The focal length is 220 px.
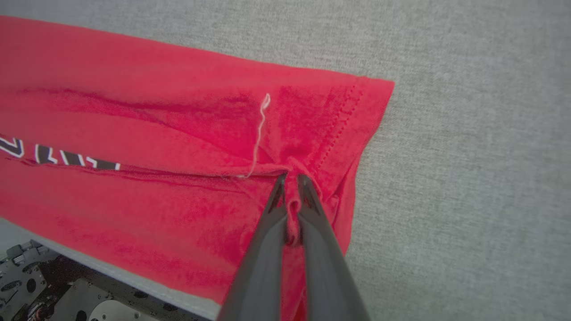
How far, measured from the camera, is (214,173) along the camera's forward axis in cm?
11.8

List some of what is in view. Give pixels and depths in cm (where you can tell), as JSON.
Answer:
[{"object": "thin white thread", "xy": [259, 134]}, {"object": "stitched hem", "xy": [343, 120], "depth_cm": 10.5}]

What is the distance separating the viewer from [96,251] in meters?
0.131

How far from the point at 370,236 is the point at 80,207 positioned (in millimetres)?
176

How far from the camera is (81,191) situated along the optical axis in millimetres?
135

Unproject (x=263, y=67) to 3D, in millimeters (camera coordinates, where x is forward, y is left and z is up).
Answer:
(120, 12, 51)

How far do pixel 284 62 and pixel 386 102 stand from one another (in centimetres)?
6.0

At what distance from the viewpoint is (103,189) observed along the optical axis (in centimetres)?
13.3

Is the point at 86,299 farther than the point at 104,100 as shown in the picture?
Yes

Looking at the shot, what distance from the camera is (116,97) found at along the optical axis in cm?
12.5

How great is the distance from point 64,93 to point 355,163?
187 mm

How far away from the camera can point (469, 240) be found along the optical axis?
0.104m

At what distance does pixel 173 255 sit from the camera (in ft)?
0.410

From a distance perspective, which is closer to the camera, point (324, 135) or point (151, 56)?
point (324, 135)

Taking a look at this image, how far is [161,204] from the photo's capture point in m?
0.125

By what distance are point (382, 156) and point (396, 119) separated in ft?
0.067

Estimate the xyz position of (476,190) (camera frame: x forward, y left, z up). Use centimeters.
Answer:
(10.5, -9.5, -1.5)

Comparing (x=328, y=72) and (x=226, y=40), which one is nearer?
(x=328, y=72)
